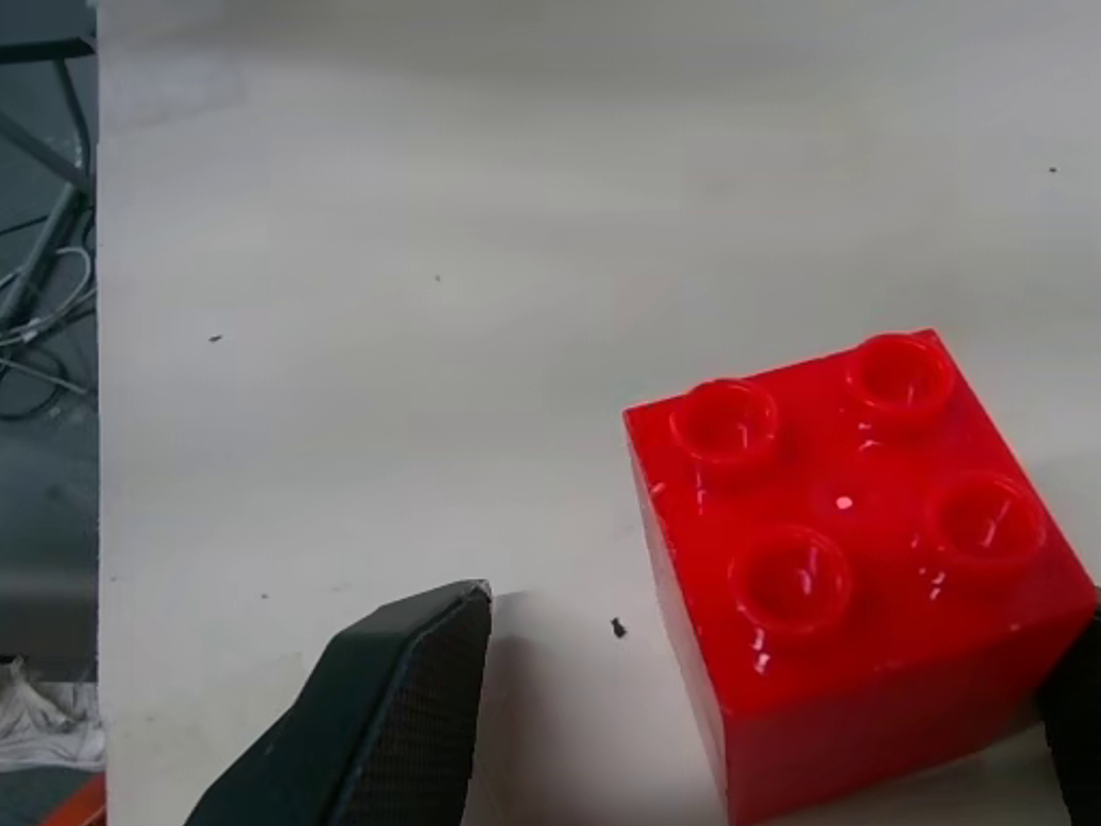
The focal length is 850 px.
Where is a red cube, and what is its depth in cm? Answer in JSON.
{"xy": [855, 558], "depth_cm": 7.3}
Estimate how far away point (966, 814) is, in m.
0.089
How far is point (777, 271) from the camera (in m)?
0.131
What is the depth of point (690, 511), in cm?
7.7
